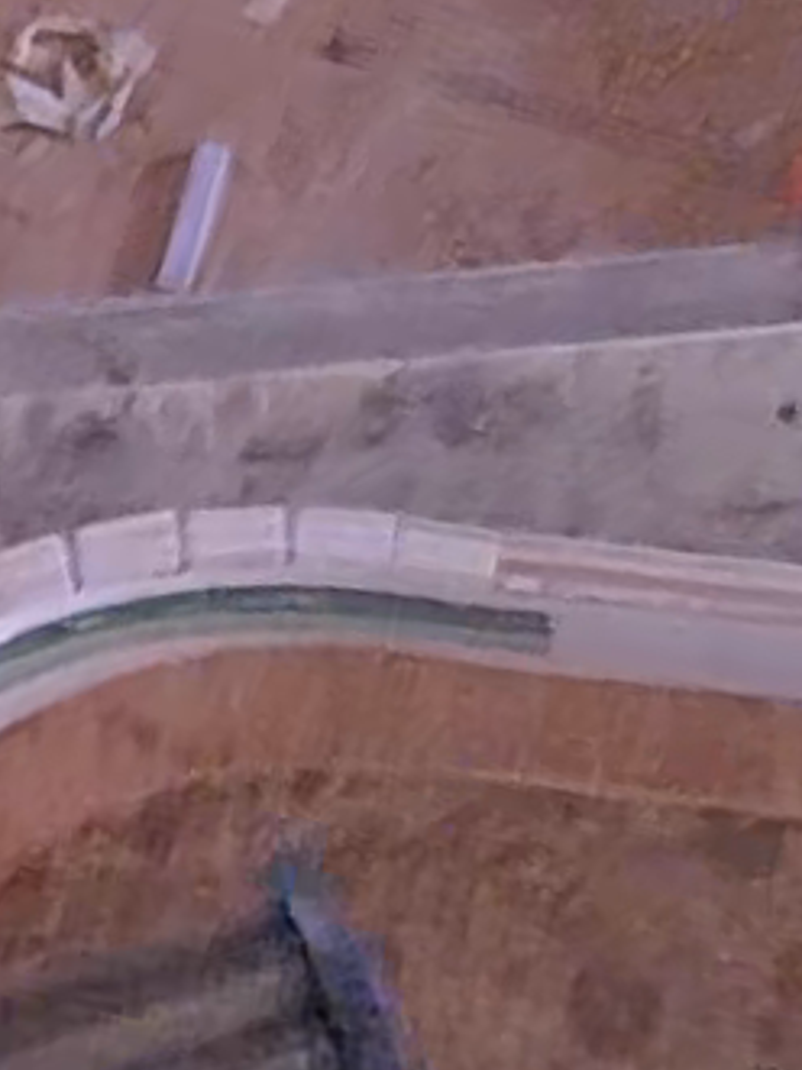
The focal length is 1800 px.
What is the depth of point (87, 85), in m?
1.447
